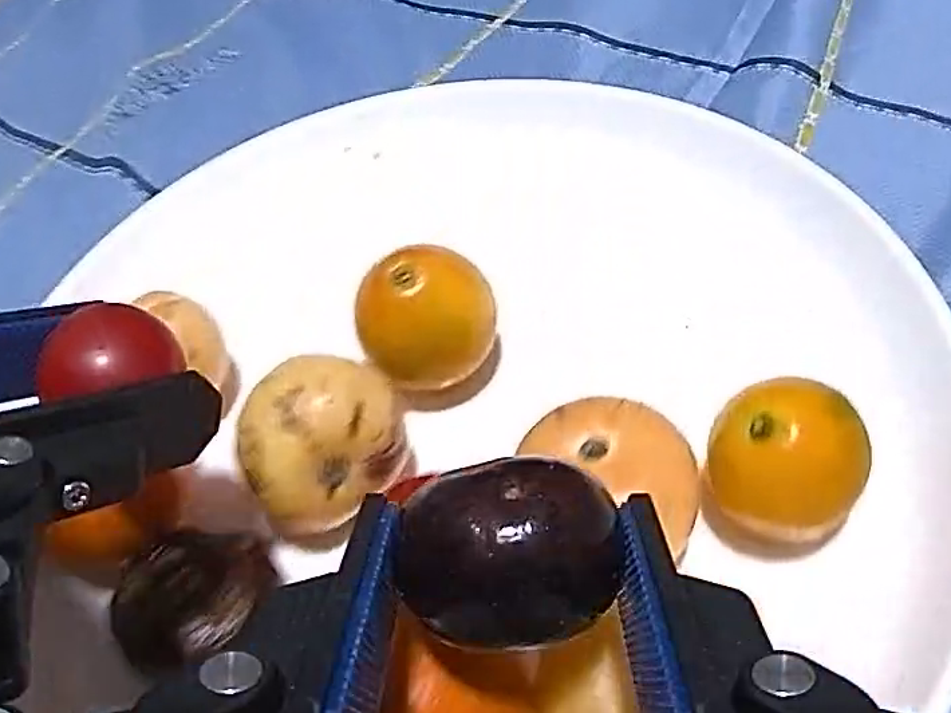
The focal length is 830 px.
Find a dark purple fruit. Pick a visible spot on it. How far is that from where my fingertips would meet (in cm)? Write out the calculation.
Where the fingertips would meet: pixel (517, 538), depth ≈ 12.9 cm
Dark purple fruit: pixel (509, 567), depth ≈ 10.0 cm
Forward = object depth - fingertip depth = 10.0 - 12.9 = -2.9 cm
Right of the fingertips ≈ -0.1 cm
Down from the fingertips ≈ -0.4 cm
Total distance = √(forward² + right² + down²) = √((-2.9)² + (-0.1)² + (-0.4)²) = 2.9 cm
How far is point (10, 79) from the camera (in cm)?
40.8
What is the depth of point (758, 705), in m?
0.070
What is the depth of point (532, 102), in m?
0.263
